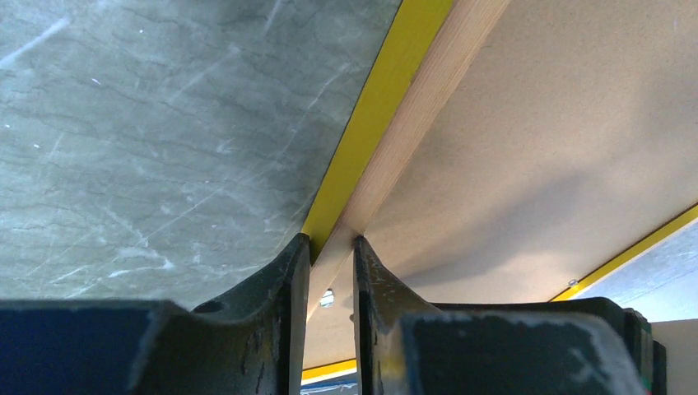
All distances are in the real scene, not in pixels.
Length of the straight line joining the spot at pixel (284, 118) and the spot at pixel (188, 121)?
Best guess: 2.8 centimeters.

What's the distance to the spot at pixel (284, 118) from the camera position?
Roughly 11.2 centimeters from the viewpoint.

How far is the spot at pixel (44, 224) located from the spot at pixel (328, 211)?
Approximately 9.5 centimeters.

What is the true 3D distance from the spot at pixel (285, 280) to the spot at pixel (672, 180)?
That's roughly 26.7 centimeters.

